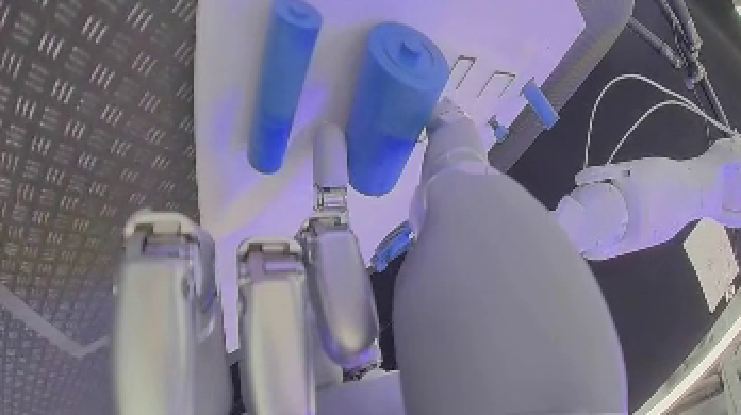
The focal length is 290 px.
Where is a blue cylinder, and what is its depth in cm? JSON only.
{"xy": [292, 26], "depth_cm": 6.8}
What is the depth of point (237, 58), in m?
0.080
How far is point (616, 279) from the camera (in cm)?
83.8
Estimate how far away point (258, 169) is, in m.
0.100
